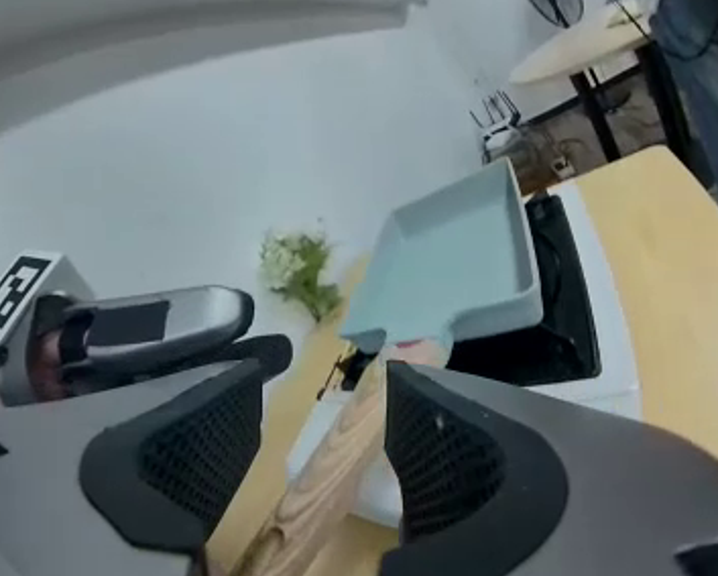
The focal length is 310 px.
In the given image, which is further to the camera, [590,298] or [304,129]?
[304,129]

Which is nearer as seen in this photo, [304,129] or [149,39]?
[149,39]

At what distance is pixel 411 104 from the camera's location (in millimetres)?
1195

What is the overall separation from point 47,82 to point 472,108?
238.6 centimetres

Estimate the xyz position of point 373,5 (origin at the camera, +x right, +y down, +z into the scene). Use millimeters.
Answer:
(139, -1534, 1252)

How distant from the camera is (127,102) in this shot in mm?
361

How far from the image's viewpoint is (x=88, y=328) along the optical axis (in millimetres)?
113

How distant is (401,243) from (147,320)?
30.6 centimetres

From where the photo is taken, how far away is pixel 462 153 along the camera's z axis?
60.35 inches

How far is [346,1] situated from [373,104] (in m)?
0.632

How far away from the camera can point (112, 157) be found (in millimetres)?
347

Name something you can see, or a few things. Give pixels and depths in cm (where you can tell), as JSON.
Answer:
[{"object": "stove", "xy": [566, 290], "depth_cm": 21.8}, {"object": "wooden handle", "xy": [297, 509]}, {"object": "frying pan", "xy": [458, 253]}]

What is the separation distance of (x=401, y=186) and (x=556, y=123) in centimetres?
227.0

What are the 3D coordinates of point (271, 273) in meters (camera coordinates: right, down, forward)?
(-0.148, -0.021, 0.510)

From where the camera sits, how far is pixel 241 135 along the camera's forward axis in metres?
0.534

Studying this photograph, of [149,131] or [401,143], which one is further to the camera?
[401,143]

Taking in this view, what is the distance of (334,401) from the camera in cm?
28.5

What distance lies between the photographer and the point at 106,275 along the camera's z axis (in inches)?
13.30
